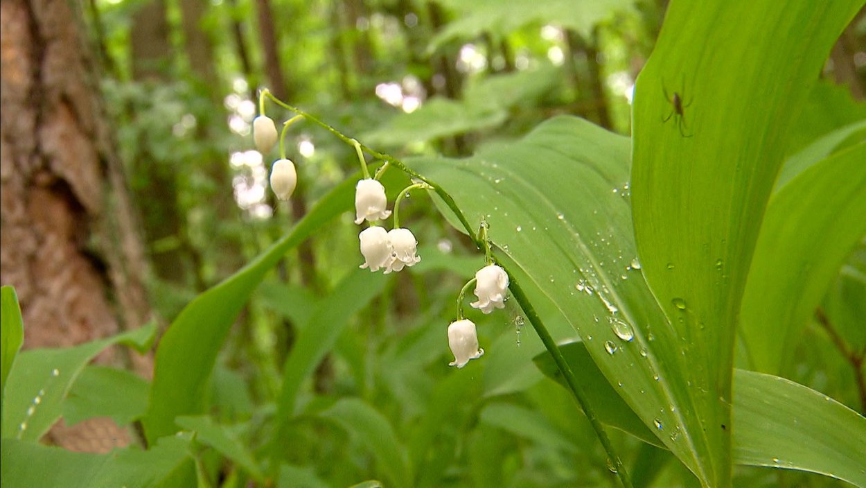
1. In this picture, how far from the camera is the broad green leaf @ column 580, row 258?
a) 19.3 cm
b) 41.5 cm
a
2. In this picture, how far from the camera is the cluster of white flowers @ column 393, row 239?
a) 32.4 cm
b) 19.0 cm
b
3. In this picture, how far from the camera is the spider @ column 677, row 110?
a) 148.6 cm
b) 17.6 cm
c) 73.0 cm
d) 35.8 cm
b
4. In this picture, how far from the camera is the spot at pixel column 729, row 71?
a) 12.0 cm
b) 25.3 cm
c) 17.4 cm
c
